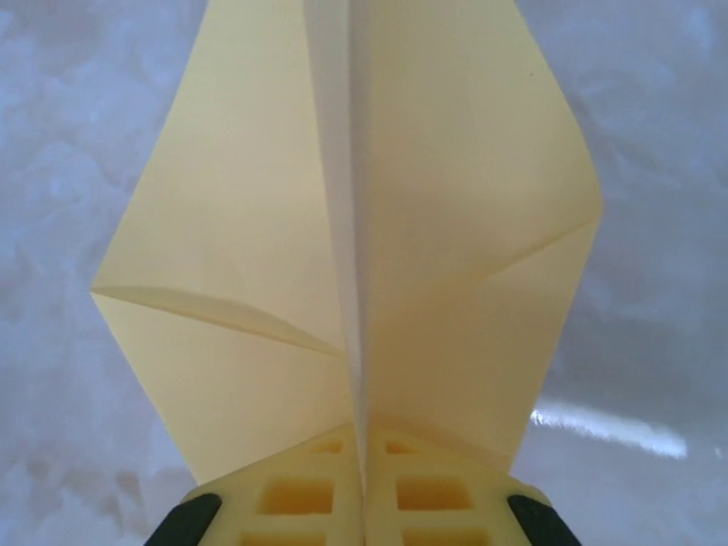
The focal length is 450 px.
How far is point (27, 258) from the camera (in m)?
0.177
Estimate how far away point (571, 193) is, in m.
0.163
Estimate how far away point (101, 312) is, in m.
0.171
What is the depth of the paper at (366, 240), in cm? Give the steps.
True size ≈ 18.1 cm
Opposite edges: (114, 240), (590, 240)
Size in pixels = 590 - 114 = 476 px
Depth = focal length * true size / size in pixels = 450 * 18.1 / 476 = 17.1 cm
